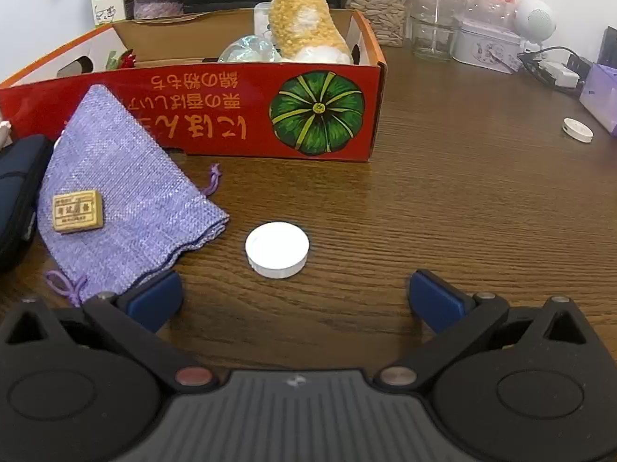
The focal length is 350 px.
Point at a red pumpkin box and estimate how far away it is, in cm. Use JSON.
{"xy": [250, 116], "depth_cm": 22.0}
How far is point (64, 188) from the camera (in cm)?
18.6
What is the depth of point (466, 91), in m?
0.367
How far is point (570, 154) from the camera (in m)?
0.264
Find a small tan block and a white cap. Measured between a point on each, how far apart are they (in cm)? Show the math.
Small tan block: at (77, 210), depth ≈ 17.4 cm
White cap: at (278, 250), depth ≈ 16.5 cm
Difference in the image plane ≈ 12.0 cm
Depth difference = 17.4 − 16.5 = 0.9 cm
Distance = √(difference in the image plane² + depth difference²) = √(12.0² + 0.9²) = 12.0 cm
